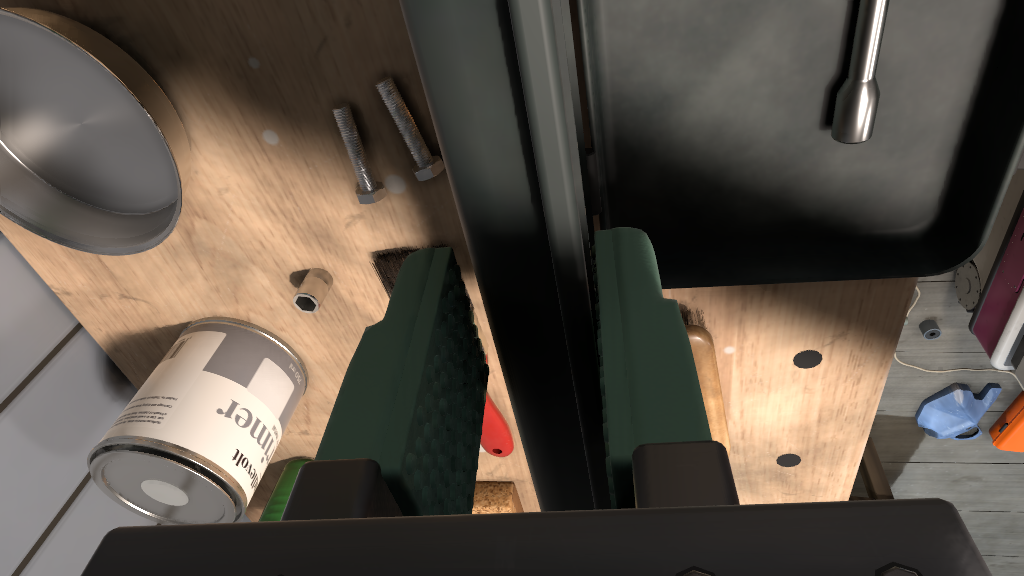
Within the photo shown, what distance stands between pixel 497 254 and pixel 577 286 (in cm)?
1.6

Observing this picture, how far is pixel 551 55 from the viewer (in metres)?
0.07

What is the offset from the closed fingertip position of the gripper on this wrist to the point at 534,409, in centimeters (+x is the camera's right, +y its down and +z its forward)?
(0.0, 2.2, 0.2)

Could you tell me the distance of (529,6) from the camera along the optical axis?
71mm

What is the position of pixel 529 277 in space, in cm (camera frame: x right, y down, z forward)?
(0.3, -0.2, 10.7)

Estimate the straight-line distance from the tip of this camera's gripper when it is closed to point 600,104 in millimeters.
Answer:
211

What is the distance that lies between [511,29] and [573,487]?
0.11 m

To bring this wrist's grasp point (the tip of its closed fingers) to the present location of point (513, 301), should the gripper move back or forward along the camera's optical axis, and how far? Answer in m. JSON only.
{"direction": "back", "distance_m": 0.019}

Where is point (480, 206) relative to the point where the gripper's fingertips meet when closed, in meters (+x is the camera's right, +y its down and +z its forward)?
(-0.010, -0.018, -0.031)

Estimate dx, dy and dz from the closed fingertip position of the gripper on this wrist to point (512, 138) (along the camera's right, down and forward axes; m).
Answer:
(-0.005, -0.026, -0.041)

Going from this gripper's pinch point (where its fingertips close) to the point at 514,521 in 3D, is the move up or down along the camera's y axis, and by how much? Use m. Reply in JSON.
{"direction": "down", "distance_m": 0.021}

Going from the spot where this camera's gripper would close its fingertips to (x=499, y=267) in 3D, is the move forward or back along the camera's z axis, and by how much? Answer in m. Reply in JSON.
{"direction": "back", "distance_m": 0.023}

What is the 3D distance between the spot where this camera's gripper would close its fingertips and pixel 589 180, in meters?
0.19

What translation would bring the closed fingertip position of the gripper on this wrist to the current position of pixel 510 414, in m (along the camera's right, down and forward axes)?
(-0.006, 0.101, 0.372)

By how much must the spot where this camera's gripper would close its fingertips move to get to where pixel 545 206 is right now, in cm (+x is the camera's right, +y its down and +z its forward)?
(0.0, -1.6, -4.2)

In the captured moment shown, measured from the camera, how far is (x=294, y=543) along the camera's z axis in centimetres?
6.8

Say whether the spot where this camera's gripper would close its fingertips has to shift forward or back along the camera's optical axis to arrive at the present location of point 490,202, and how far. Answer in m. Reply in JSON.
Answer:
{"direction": "back", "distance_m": 0.032}

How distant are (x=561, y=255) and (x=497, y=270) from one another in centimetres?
1.8

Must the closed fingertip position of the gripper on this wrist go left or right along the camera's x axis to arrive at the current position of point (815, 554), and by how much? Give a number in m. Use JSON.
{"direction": "right", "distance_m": 0.024}

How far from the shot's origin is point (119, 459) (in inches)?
15.42
